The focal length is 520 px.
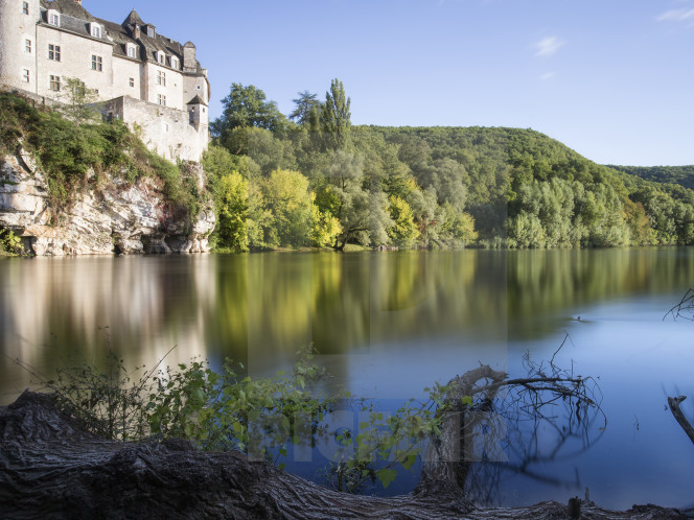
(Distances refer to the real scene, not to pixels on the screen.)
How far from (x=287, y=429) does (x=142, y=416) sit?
4.27 ft

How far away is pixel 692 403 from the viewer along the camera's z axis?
6713mm

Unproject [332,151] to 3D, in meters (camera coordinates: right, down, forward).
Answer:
(-0.16, -1.32, 6.37)

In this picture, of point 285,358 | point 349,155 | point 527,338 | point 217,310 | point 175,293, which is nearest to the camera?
point 349,155

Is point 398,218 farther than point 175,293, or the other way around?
point 175,293

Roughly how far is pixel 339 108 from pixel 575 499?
5.18 m

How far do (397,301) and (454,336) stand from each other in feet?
5.85

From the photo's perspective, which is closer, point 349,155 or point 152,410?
point 152,410

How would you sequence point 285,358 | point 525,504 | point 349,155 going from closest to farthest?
point 525,504, point 349,155, point 285,358

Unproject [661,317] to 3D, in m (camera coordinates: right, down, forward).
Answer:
(8.44, 1.55, 13.59)

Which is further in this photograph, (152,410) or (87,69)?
(87,69)

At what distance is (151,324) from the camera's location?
12.1 metres

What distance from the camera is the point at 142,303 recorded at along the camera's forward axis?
50.3 ft

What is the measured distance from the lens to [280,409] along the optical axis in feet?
16.4

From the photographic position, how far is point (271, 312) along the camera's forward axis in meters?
10.2

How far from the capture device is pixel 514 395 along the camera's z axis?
6.45 m

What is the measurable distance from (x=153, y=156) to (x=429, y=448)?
38.5 meters

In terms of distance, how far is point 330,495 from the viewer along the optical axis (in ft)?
10.3

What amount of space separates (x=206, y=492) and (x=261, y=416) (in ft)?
7.01

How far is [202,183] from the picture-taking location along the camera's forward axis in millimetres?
41848

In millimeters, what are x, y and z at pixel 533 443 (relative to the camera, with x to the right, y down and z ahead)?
(1903, 1858, 5258)

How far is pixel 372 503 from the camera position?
10.3 ft

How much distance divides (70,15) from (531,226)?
37559mm
